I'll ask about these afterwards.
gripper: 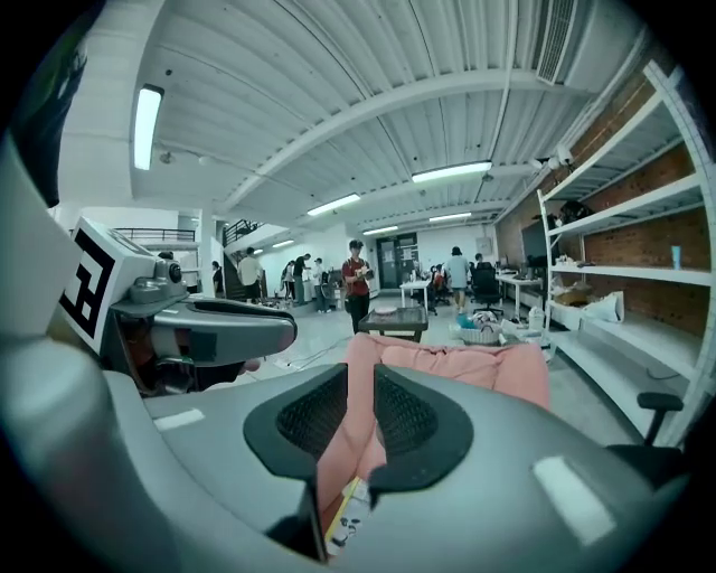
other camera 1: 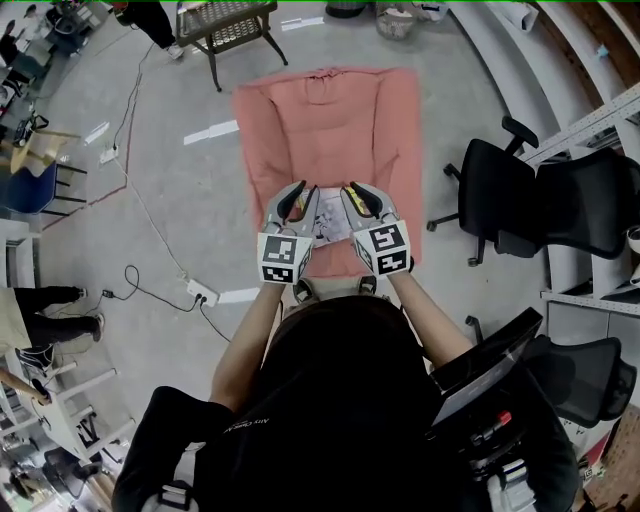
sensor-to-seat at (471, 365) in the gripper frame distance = 0.40 m
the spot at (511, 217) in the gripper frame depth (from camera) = 3.40 m
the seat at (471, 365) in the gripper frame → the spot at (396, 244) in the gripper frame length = 5.15 m
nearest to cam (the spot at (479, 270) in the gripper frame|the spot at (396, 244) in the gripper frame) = The spot at (479, 270) in the gripper frame
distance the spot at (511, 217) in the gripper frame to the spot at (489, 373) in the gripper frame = 5.13 m
